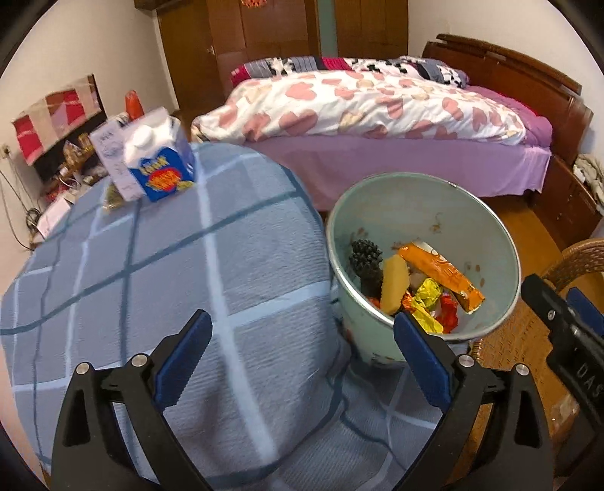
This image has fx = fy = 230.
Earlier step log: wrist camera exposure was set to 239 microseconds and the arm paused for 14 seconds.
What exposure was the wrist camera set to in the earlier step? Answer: The wrist camera exposure was set to 239 microseconds.
Looking at this photo, what's the depth of the white box at 113,159, in cm? Tell me briefly. Answer: Close to 22.9 cm.
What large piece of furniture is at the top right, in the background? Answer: A wooden bed
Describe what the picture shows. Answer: A gripper reaches over a blue checked cloth towards a round pale green container holding wrappers and a pine cone, with a bed behind.
Would the spot at pixel 121,241 be farther from the viewpoint than the heart-print duvet at 362,105? Write 1 for yes and 0 for no. Answer: 0
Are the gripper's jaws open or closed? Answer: The gripper's jaws are open.
which one is more distant the blue checked tablecloth at 234,264 or the orange packet at 441,273
Tell me briefly. Answer: The orange packet, by depth.
